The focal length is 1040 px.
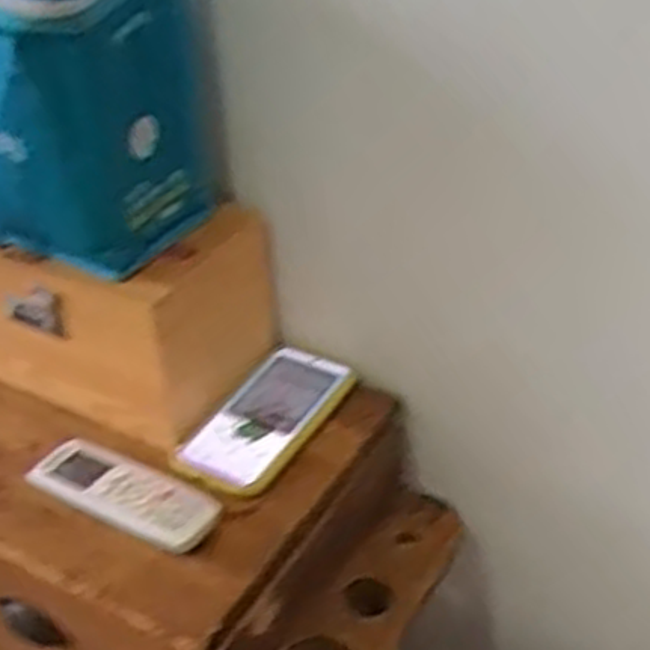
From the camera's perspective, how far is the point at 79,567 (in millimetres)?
756

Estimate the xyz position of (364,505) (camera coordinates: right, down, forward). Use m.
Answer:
(0.032, 0.149, 0.853)

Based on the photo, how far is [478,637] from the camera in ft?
3.255

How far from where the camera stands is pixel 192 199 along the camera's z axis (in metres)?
0.839

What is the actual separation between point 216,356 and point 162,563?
0.592ft

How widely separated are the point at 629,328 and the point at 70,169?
0.491 m

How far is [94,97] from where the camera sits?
724 mm

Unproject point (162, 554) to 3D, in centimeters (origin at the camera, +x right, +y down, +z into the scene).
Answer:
(-11.9, 16.7, 74.6)

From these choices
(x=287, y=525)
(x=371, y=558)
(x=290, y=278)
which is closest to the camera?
(x=287, y=525)

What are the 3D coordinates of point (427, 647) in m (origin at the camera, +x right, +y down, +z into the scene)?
(0.101, 0.317, 1.013)

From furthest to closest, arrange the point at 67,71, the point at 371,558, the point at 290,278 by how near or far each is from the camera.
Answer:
1. the point at 290,278
2. the point at 371,558
3. the point at 67,71

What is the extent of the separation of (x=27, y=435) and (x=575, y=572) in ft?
1.650

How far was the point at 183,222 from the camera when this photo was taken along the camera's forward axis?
2.757 feet

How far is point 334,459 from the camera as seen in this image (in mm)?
837

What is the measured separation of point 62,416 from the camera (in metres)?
0.908

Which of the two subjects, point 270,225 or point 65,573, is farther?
point 270,225

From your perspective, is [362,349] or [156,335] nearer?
[156,335]

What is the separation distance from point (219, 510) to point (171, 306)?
15.5cm

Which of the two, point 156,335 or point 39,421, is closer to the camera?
point 156,335

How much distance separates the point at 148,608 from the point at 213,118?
0.381 metres

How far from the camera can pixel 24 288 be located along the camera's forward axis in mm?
827

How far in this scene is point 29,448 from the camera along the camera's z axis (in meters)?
0.856

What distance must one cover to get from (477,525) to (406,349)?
0.184 metres
